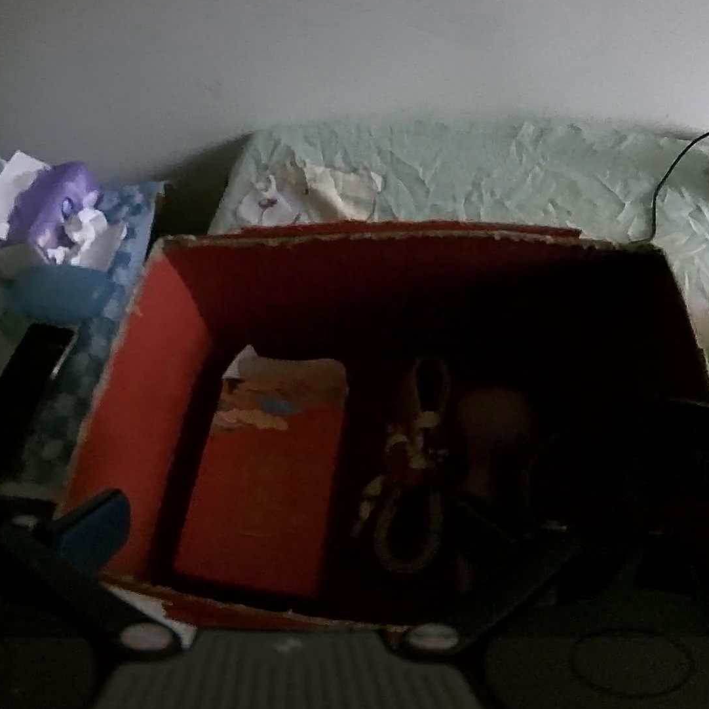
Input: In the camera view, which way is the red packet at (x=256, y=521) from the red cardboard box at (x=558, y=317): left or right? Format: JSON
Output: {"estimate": "left"}
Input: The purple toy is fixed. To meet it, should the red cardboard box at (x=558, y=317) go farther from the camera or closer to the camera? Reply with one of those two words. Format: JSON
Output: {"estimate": "farther"}
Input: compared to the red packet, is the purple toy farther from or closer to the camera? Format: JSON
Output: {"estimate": "farther"}
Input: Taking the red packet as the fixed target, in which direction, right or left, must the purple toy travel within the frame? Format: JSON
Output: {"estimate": "right"}
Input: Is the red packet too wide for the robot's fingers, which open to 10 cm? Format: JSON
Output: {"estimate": false}
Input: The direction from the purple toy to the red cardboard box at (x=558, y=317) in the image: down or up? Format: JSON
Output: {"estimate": "down"}
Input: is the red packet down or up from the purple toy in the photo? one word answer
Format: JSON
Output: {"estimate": "down"}
